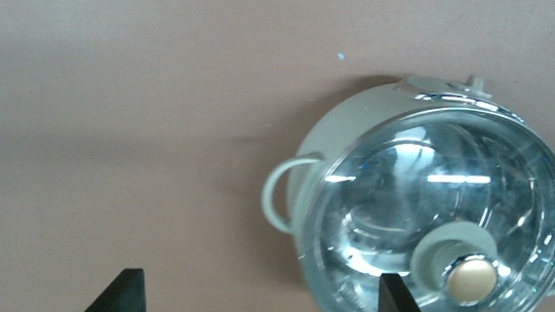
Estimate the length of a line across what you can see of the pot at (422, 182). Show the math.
Physical size: about 23.0 cm
Opposite edges: (308, 285), (545, 145)
Size in the image = sqrt((545 - 308)^2 + (285 - 145)^2) = 275 px
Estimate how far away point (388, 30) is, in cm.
42.7
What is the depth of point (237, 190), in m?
0.462
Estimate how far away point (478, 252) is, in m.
0.297
